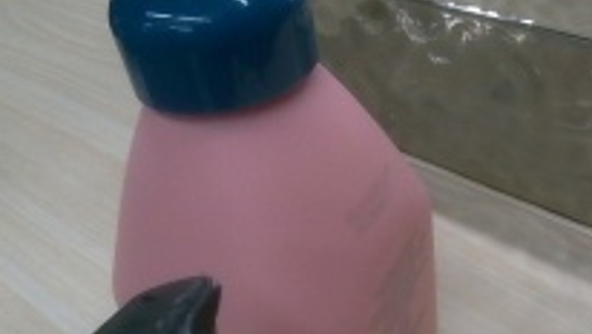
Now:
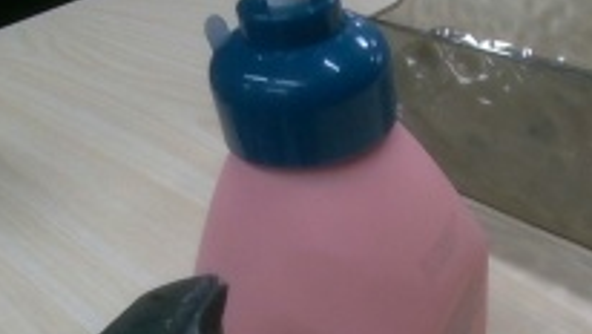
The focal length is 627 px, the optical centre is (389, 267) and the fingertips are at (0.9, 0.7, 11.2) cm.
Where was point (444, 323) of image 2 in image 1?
[379, 282]
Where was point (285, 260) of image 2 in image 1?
[204, 214]
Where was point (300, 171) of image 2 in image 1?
[213, 118]
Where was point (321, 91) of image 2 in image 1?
[229, 28]
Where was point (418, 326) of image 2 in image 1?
[350, 284]
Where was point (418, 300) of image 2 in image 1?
[349, 256]
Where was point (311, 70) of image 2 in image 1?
[218, 5]
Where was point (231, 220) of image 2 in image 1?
[146, 174]
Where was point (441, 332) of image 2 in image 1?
[376, 291]
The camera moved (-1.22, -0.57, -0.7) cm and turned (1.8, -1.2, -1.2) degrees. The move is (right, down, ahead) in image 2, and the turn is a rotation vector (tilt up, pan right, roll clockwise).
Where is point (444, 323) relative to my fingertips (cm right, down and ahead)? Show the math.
Same point in image 1: (379, 282)
Lens distortion: small
Corrected for the turn = (379, 282) rotated by (-1.8, 1.2, 1.2) degrees = (392, 302)
Parallax in x = 392 − 444 = -52 px
Pixels from centre = 392 − 389 = 3 px
Depth = (focal length × move right − pixels from centre × move ahead) / parallax = (627 × (-1.22) − 3 × (-0.7)) / (-52) = (-764.94 − (-2.1)) / (-52) = -762.84 / (-52) = 14.7 cm
Right of the camera = (x − centre x) × depth / focal length = (444 − 389) × 14.7 / 627 = 1.3 cm
Down from the camera = (y − centre y) × depth / focal length = (323 − 267) × 14.7 / 627 = 1.3 cm
From the fingertips = (right, down, depth) − fingertips = (1.3, 1.3, 14.7) − (0.9, 0.7, 11.2) = (0.4, 0.6, 3.5) cm
Between the fingers? no
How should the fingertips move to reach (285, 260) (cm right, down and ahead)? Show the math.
Same point in image 1: (204, 214)
Lens distortion: small
Corrected for the turn = (204, 214) rotated by (-1.8, 1.2, 1.2) degrees = (220, 230)
Parallax in x = 220 − 285 = -65 px
Pixels from centre = 220 − 389 = -169 px
Depth = (focal length × move right − pixels from centre × move ahead) / parallax = (627 × (-1.22) − (-169) × (-0.7)) / (-65) = (-764.94 − 118.3) / (-65) = -883.24 / (-65) = 13.6 cm
Right of the camera = (x − centre x) × depth / focal length = (285 − 389) × 13.6 / 627 = -2.3 cm
Down from the camera = (y − centre y) × depth / focal length = (260 − 267) × 13.6 / 627 = -0.2 cm
From the fingertips = (right, down, depth) − fingertips = (-2.3, -0.2, 13.6) − (0.9, 0.7, 11.2) = (-3.2, -0.9, 2.4) cm
Between the fingers? no
